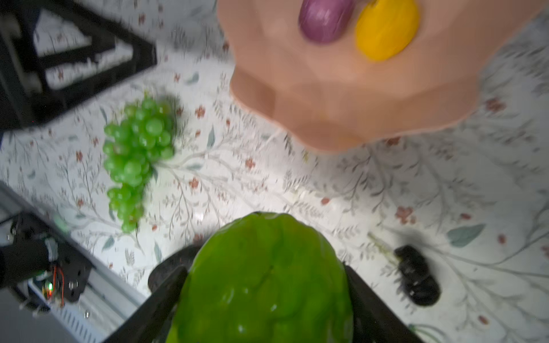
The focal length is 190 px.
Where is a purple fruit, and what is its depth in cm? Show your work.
Location: (324, 16)
Endpoints: (298, 21), (348, 21)
Apparent span = 348 − 298 = 50 px
True span ≈ 4.9 cm
Depth = focal length × true span ÷ apparent span = 190 × 4.9 ÷ 50 = 18.6 cm
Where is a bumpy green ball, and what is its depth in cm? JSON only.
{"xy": [266, 289], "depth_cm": 6.1}
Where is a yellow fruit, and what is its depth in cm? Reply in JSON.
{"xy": [387, 25], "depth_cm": 16.7}
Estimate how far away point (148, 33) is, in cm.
31.5
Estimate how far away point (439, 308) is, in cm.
18.5
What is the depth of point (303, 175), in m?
0.23
